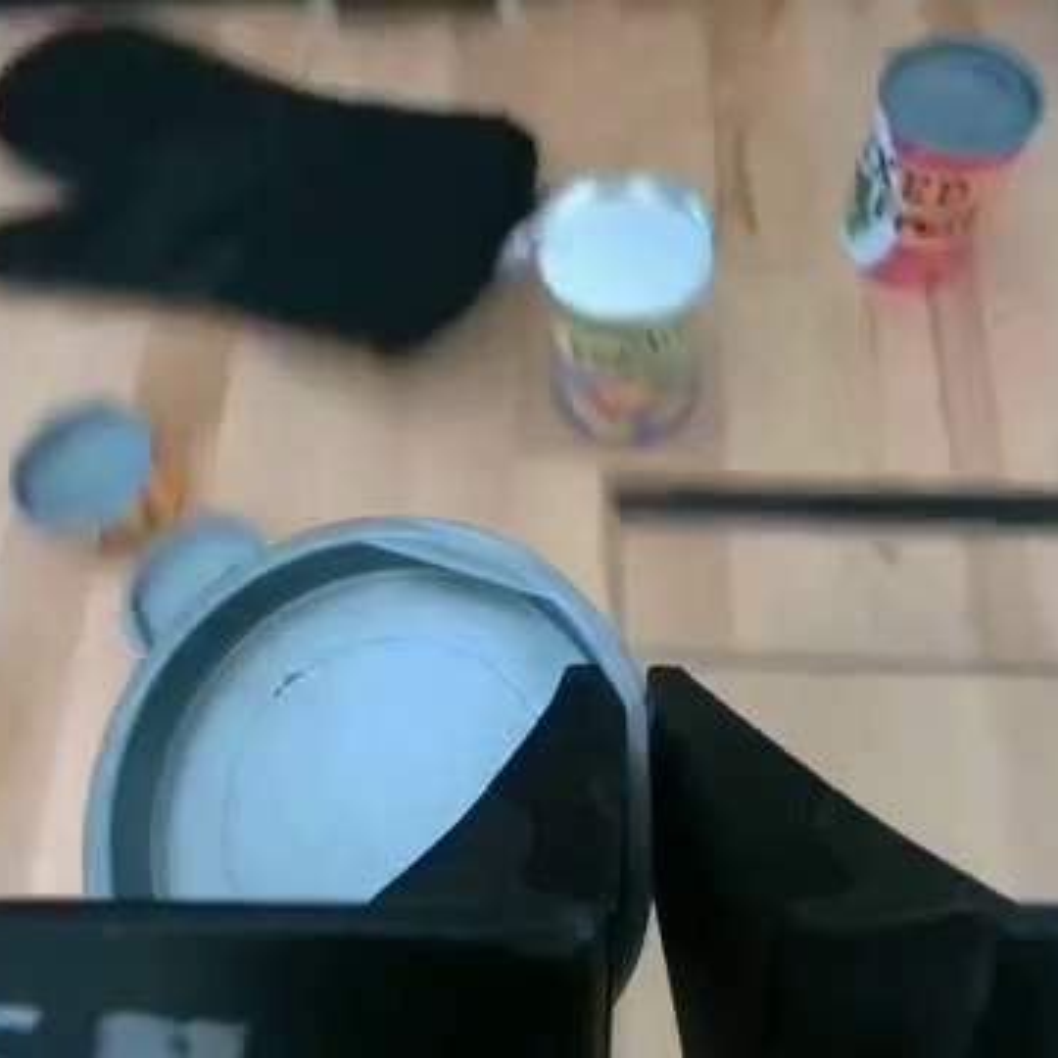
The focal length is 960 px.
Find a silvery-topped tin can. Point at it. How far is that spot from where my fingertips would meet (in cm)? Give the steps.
Where the fingertips would meet: at (622, 706), depth ≈ 11.0 cm
Silvery-topped tin can: at (621, 230), depth ≈ 35.0 cm
Ahead = object depth − fingertip depth = 35.0 − 11.0 = 24.0 cm
Right of the fingertips ≈ 2.2 cm
Down from the fingertips ≈ -13.3 cm
Total distance = √(ahead² + right² + down²) = √(24.0² + 2.2² + (-13.3)²) = 27.5 cm
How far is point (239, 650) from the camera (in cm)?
12.4
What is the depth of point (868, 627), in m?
0.383
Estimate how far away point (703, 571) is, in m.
0.399
